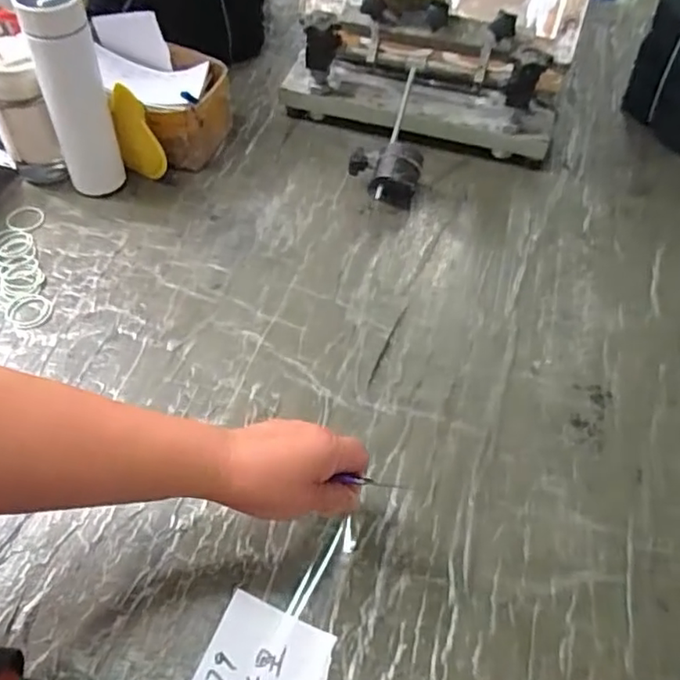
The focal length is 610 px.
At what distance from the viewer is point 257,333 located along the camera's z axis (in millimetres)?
635

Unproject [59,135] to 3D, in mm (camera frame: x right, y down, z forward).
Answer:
(-331, -241, 701)

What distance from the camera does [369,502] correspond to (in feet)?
1.715

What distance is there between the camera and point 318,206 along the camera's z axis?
75.7 cm

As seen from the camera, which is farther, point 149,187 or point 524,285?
point 149,187

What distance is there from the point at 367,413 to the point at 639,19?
0.903 meters

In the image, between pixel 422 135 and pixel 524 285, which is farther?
pixel 422 135

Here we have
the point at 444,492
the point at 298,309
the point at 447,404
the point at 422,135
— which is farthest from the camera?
the point at 422,135

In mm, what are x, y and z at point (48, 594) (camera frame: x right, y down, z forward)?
(-225, 196, 464)

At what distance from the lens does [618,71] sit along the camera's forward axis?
3.103 feet

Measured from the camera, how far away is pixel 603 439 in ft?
1.897

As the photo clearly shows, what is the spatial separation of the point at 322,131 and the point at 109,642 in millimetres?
684

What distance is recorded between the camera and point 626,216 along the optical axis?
77.3cm

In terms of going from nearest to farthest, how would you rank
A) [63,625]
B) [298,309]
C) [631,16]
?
[63,625] → [298,309] → [631,16]

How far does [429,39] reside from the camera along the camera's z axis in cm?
76.6

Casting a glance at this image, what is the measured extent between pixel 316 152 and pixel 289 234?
21.7cm

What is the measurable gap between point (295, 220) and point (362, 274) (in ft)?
0.381

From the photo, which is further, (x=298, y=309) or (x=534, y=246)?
(x=534, y=246)

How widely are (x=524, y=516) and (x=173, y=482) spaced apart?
29.9 cm

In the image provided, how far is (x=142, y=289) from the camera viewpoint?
66.2 centimetres

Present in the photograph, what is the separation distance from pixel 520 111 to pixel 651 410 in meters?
0.395

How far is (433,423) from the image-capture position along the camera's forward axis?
58.4 centimetres

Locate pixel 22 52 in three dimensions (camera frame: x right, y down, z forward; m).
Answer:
(-0.347, -0.313, 0.646)
